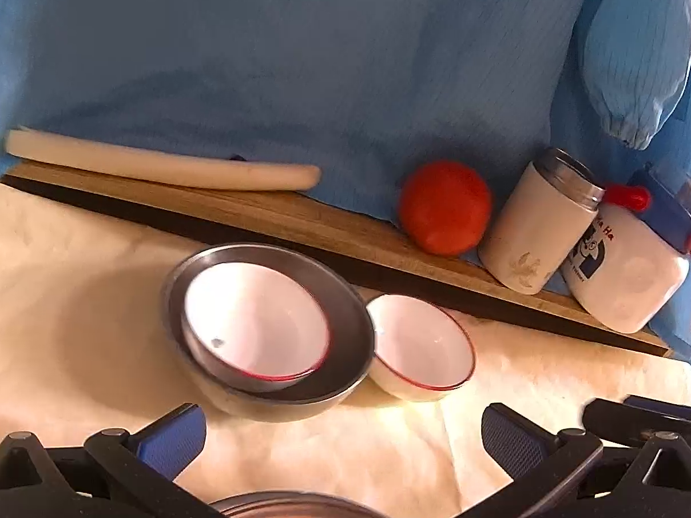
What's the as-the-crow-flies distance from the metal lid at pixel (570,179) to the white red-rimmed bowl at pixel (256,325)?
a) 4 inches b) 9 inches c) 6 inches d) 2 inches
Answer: b
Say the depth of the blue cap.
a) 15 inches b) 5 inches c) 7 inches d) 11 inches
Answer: d
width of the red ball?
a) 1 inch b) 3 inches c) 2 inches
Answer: b
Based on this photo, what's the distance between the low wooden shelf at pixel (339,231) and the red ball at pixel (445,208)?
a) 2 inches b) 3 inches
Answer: b
